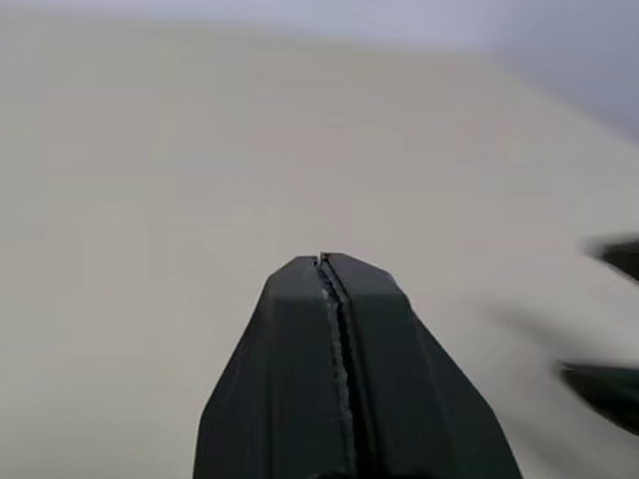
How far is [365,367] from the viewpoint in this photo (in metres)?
0.068

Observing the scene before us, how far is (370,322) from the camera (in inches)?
2.87

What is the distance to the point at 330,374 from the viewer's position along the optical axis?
0.067 m

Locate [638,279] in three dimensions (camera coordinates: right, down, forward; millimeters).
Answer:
(118, 15, 250)

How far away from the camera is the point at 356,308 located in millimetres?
74

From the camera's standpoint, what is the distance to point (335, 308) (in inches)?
2.95

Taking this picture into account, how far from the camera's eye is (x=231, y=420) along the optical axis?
0.211 ft

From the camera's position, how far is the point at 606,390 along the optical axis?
8.10 inches

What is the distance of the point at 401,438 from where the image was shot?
0.062m

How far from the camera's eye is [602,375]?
0.209m

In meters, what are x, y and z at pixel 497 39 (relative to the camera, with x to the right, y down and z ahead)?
(0.230, -0.262, 0.844)
